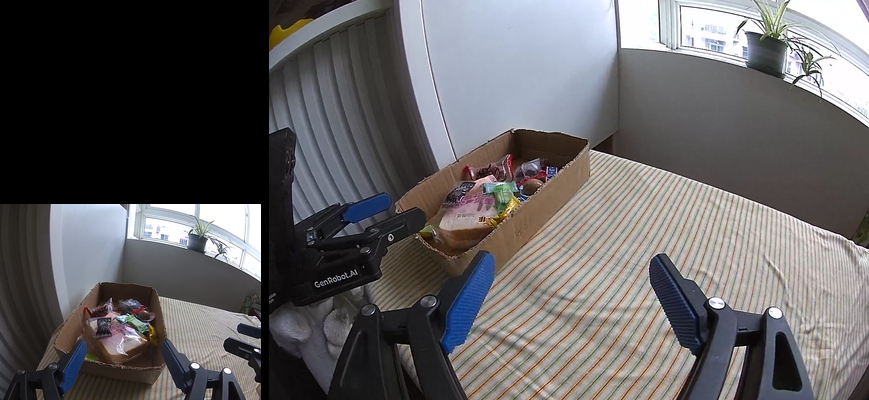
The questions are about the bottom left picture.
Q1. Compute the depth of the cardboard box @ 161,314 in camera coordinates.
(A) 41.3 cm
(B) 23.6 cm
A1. (B) 23.6 cm

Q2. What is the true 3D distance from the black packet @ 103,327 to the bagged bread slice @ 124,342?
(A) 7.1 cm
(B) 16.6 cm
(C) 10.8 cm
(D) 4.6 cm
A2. (D) 4.6 cm

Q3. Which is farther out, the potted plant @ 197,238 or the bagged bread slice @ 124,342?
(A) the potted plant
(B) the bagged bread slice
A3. (A) the potted plant

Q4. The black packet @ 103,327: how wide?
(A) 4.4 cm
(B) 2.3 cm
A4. (B) 2.3 cm

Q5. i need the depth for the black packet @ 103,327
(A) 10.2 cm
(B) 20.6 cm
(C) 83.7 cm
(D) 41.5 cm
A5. (B) 20.6 cm

